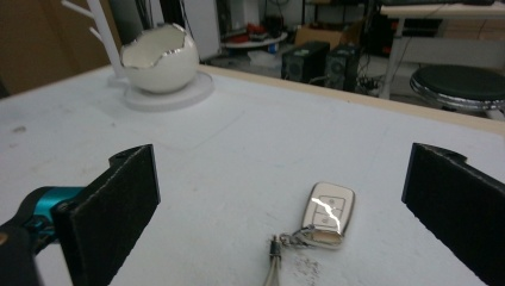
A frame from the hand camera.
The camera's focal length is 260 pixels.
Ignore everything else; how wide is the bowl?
Best guess: 12.2 cm.
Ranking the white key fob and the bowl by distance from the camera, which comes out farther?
Farther: the bowl
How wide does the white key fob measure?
It measures about 3.5 cm.
